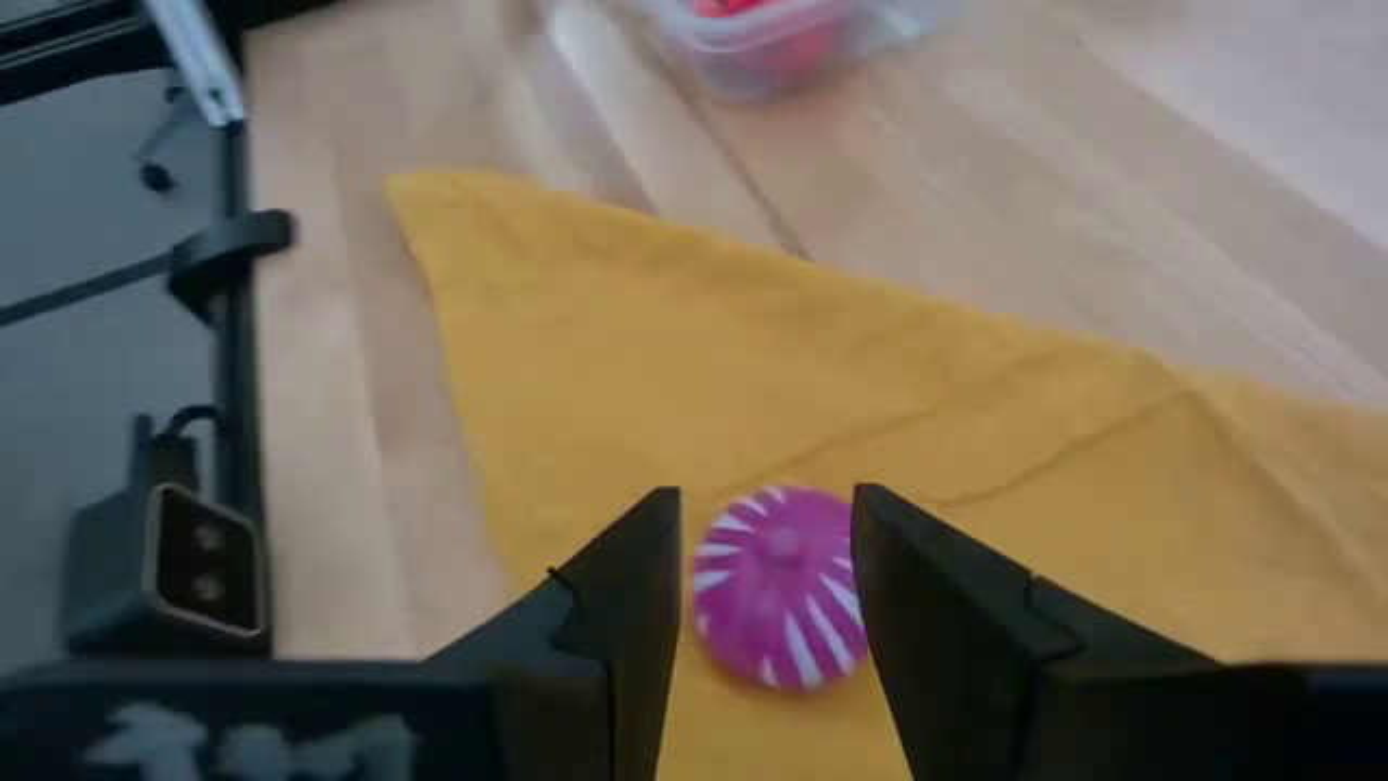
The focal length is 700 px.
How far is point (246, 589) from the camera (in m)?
0.222
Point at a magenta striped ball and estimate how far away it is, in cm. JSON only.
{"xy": [777, 619], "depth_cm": 17.4}
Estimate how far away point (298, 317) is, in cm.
31.0
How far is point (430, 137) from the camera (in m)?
0.376
